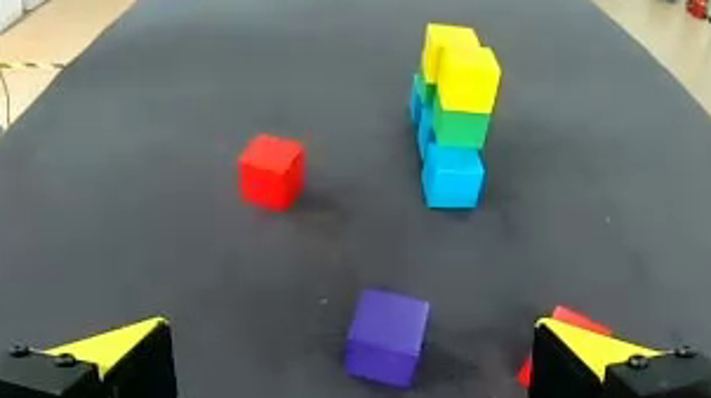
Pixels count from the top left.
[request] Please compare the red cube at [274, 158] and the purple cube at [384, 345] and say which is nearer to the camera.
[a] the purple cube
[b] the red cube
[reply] [a] the purple cube
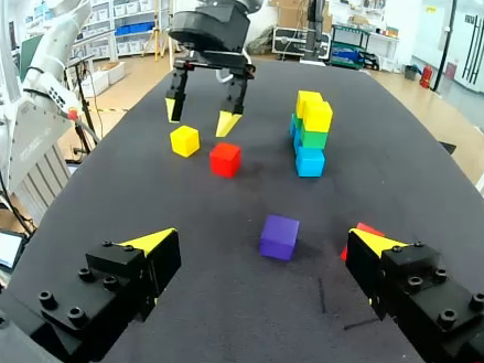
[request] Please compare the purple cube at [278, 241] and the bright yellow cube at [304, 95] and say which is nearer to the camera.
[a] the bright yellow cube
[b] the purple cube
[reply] [b] the purple cube
